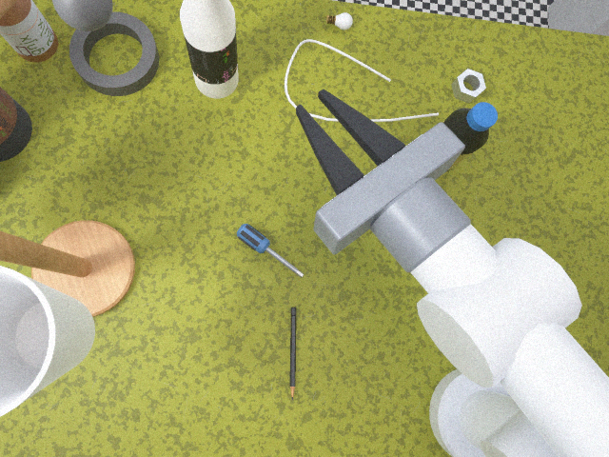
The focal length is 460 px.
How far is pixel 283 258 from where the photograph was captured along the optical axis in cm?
58.4

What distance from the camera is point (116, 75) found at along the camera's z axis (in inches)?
23.31

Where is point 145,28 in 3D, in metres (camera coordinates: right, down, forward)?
(-0.214, -0.269, 0.609)

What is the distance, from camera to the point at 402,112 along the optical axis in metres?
0.66

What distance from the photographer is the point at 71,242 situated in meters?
0.56

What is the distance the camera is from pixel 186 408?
551 mm

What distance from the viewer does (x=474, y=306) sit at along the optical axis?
1.189 ft

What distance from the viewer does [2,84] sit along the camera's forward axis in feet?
1.96

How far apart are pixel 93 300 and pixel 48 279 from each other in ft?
0.20

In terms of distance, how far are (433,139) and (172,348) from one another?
390 mm

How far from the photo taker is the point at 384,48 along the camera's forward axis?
67.2cm

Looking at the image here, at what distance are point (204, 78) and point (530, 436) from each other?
0.53 m

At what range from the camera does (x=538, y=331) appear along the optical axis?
36.0cm

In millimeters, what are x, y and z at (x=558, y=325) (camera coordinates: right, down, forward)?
(204, 78, 370)

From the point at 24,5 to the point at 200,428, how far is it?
1.773 feet

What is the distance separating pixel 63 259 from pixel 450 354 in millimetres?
395

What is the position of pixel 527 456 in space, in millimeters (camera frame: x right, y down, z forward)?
(192, 196, 395)
